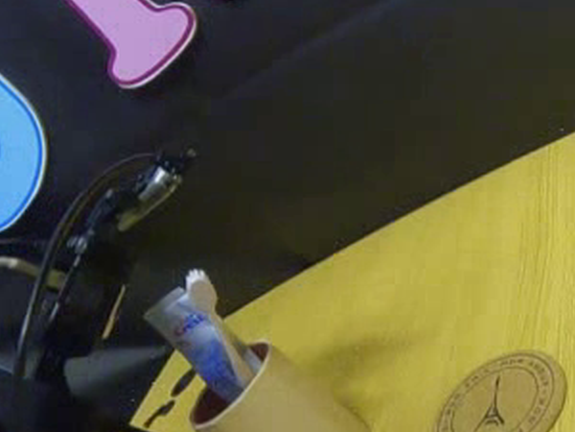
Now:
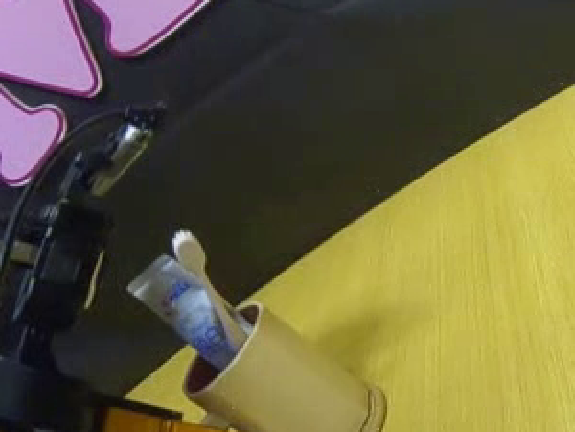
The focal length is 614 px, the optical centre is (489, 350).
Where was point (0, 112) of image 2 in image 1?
[122, 7]
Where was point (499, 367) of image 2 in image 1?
out of view
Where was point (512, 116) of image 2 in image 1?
out of view
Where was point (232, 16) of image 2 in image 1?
out of view
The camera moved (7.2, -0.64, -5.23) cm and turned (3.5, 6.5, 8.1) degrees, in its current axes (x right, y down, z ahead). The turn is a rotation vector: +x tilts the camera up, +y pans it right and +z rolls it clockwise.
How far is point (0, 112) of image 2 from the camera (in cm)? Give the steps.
In image 1: (122, 7)
Lens distortion: too large to triangulate
Depth ≈ 45.3 cm
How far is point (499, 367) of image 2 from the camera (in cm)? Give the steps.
In image 1: out of view, so can't triangulate
Depth ≈ 35.3 cm
